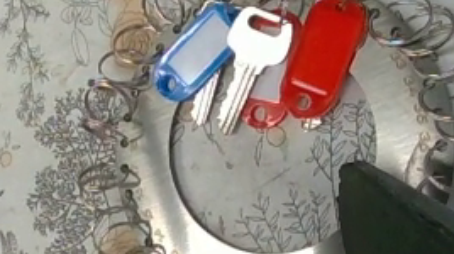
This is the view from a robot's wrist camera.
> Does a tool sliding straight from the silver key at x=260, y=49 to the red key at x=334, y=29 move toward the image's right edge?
yes
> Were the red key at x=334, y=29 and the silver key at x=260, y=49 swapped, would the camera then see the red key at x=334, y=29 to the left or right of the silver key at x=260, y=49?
left
